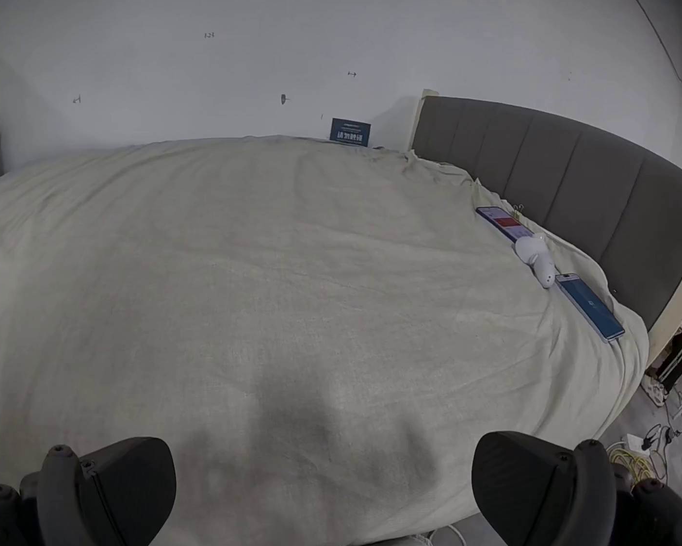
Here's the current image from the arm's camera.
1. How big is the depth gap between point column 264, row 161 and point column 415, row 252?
25.1 centimetres
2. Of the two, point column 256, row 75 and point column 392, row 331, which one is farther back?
Point column 256, row 75
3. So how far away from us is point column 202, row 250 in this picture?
26.8 centimetres
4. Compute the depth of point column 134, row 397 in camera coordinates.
12.8 centimetres
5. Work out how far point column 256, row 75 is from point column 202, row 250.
104.8 centimetres
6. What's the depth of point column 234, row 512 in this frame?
9.8 centimetres
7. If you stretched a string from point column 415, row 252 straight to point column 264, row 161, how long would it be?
43.7 centimetres
